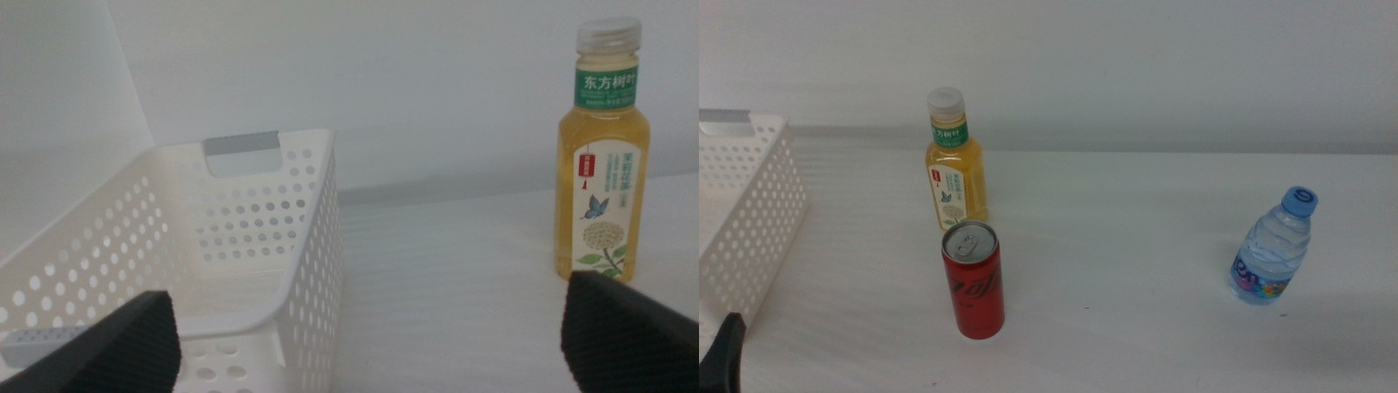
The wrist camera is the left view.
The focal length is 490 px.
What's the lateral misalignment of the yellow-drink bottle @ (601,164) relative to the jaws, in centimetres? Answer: right by 18.0
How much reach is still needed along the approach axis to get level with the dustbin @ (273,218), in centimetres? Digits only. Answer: 34.2
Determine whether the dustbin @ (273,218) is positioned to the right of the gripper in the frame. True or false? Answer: False
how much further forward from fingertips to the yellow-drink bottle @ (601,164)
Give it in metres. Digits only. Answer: 0.243
